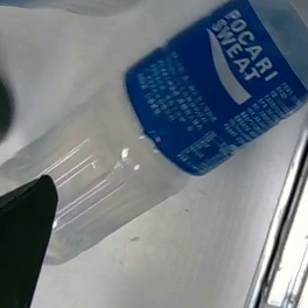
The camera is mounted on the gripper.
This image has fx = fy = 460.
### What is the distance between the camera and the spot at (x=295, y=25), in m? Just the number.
0.191

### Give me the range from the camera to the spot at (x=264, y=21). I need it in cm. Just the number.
18.4

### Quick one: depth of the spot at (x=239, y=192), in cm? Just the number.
26.5

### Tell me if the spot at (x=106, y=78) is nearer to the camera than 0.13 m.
No.

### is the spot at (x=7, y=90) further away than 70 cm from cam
No.

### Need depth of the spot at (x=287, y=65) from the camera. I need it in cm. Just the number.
18.1

